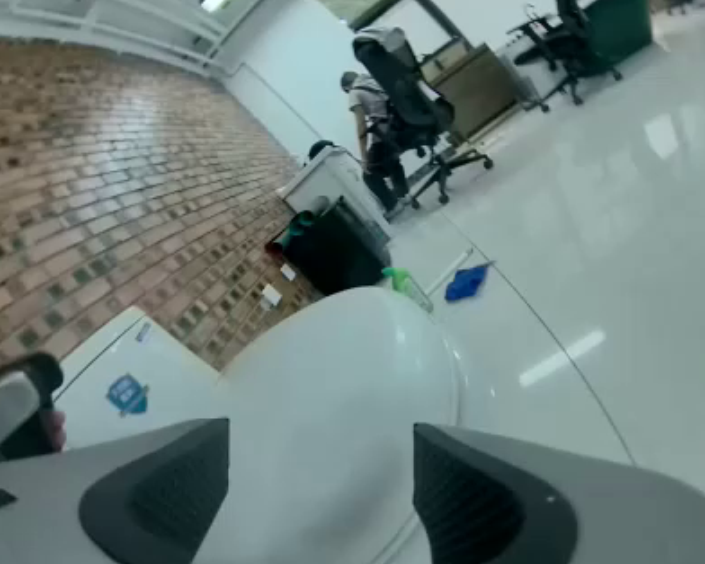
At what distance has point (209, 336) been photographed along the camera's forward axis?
79.6 cm

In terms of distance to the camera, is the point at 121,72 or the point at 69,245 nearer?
the point at 69,245

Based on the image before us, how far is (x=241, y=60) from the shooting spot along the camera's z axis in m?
2.417

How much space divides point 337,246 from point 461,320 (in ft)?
2.663

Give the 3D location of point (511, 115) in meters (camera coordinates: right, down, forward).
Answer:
(1.660, -1.683, 2.375)

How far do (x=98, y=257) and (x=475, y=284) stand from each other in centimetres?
120.9

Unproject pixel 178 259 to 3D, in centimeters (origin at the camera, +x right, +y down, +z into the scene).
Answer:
(-62.4, -8.6, 85.6)

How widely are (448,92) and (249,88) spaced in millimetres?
2146

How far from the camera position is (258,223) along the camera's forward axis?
1.458 metres

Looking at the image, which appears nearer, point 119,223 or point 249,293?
point 119,223

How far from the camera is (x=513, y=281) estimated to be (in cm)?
81.2

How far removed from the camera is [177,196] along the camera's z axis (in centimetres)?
101.3

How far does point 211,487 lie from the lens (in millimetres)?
70

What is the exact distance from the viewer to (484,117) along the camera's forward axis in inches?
95.46

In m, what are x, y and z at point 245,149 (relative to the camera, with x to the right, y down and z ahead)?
(-0.824, -1.062, 1.919)

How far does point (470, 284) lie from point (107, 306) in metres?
1.128

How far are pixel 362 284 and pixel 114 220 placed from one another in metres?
1.233

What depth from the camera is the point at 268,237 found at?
1470 millimetres

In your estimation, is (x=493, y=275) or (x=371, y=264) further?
(x=371, y=264)

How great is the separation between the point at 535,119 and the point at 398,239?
1.545m

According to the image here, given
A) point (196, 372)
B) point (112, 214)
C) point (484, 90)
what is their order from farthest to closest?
point (484, 90), point (112, 214), point (196, 372)

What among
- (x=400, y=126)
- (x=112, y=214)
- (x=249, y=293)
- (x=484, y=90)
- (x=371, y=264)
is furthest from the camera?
(x=484, y=90)

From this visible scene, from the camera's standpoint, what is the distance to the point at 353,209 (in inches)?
65.40
